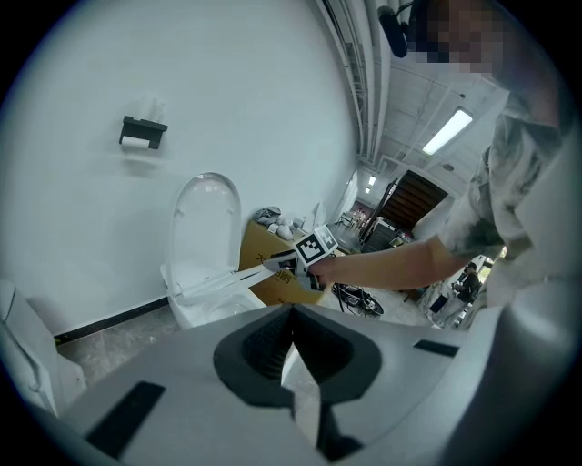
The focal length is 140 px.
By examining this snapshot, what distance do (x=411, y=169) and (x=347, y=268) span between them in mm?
3919

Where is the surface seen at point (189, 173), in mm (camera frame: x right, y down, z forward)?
(-519, -305, 575)

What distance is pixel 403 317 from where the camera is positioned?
1792 millimetres

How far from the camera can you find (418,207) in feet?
10.69

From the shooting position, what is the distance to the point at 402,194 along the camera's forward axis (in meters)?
3.43

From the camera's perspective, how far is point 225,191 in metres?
0.62

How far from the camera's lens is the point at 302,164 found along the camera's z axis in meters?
1.42

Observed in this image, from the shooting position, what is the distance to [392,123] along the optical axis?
1831 millimetres

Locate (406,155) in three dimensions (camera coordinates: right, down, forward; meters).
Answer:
(2.592, -1.763, 2.319)

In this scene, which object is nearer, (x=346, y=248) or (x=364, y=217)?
(x=346, y=248)

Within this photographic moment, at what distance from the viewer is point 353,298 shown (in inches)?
66.24

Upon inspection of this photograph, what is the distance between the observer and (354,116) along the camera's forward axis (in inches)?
73.85

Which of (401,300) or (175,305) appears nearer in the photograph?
(175,305)

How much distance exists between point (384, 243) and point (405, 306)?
1524mm

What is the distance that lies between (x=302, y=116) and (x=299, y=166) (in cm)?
50.7

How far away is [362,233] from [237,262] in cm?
478.4

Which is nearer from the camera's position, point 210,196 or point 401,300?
point 210,196

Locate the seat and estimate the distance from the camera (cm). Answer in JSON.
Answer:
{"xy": [213, 284], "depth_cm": 64.4}
